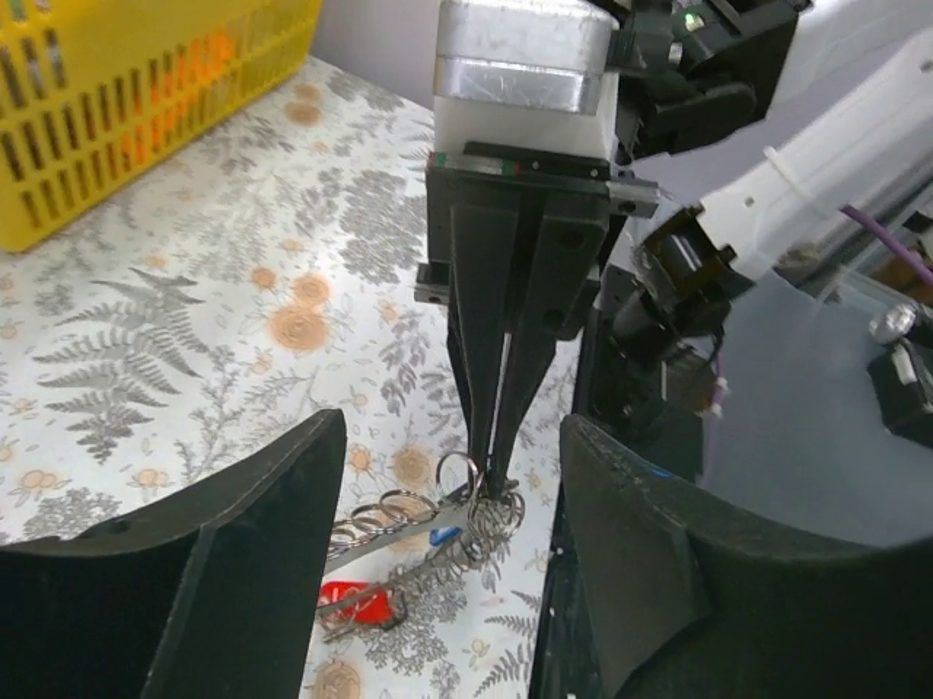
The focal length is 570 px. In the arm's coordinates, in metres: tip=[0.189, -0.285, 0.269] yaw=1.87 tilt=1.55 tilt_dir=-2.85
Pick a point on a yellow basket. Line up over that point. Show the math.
Yellow basket: at (111, 83)
Where the gripper would land: (320, 634)
Gap right in the picture ≈ -0.202 m
Gap up in the picture ≈ 0.299 m
Picture right, in the arm's axes = (cos(yaw), sin(yaw)) = (cos(1.87), sin(1.87)) = (-0.295, 0.956)
Picture up, in the arm's axes = (-sin(yaw), cos(yaw)) = (-0.956, -0.295)
Move = gap right × picture right + gap up × picture up = -0.202 × (-0.295, 0.956) + 0.299 × (-0.956, -0.295) = (-0.226, -0.281) m
Goal = tip + move = (0.189, -0.285) + (-0.226, -0.281) = (-0.037, -0.566) m
Length of the move = √((-0.226)² + (-0.281)²) = 0.361 m
Lined up before the move (within 0.02 m)? 0.361 ≥ 0.02, so no
